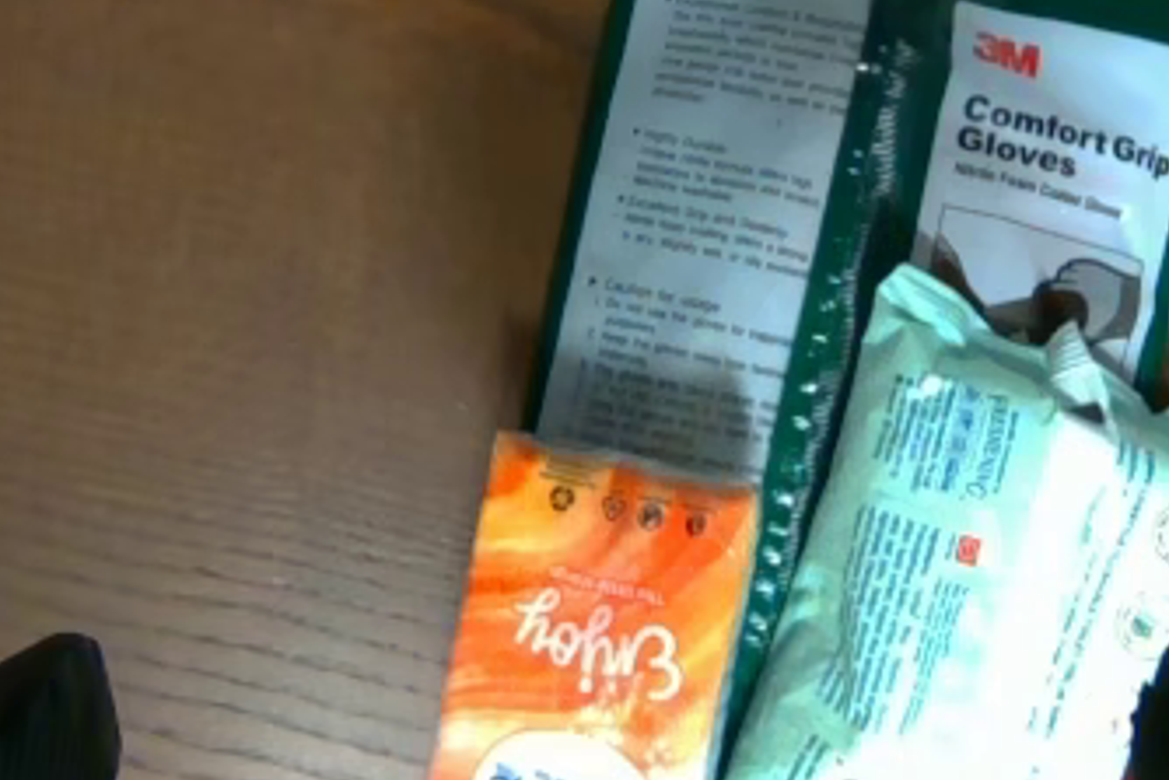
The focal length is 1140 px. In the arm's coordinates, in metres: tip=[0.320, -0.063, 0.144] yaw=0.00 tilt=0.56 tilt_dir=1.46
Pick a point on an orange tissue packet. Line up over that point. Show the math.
Orange tissue packet: pixel (596, 631)
Where the gripper would land: (565, 549)
Error right in the image ≈ 0.006 m
Error up in the image ≈ -0.014 m
Image right, in the arm's axes = (cos(yaw), sin(yaw)) = (cos(0.00), sin(0.00)) = (1.000, 0.000)
Image up, in the arm's axes = (-sin(yaw), cos(yaw)) = (0.000, 1.000)
Move = error right * image right + error up * image up = 0.006 * (1.000, 0.000) + (-0.014) * (0.000, 1.000) = (0.006, -0.014) m
Target = tip + move = (0.320, -0.063) + (0.006, -0.014) = (0.326, -0.077) m
Length of the move = sqrt(0.006^2 + (-0.014)^2) = 0.015 m
Lined up already (within 0.02 m)? 0.015 < 0.02, so yes
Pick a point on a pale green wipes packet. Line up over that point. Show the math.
Pale green wipes packet: pixel (1016, 505)
Where the gripper would land: (565, 549)
Error right in the image ≈ 0.084 m
Error up in the image ≈ 0.008 m
Image right, in the arm's axes = (cos(yaw), sin(yaw)) = (cos(0.00), sin(0.00)) = (1.000, 0.000)
Image up, in the arm's axes = (-sin(yaw), cos(yaw)) = (0.000, 1.000)
Move = error right * image right + error up * image up = 0.084 * (1.000, 0.000) + 0.008 * (0.000, 1.000) = (0.084, 0.008) m
Target = tip + move = (0.320, -0.063) + (0.084, 0.008) = (0.404, -0.055) m
Length of the move = sqrt(0.084^2 + 0.008^2) = 0.084 m
Lined up already (within 0.02 m)? 0.084 >= 0.02, so no
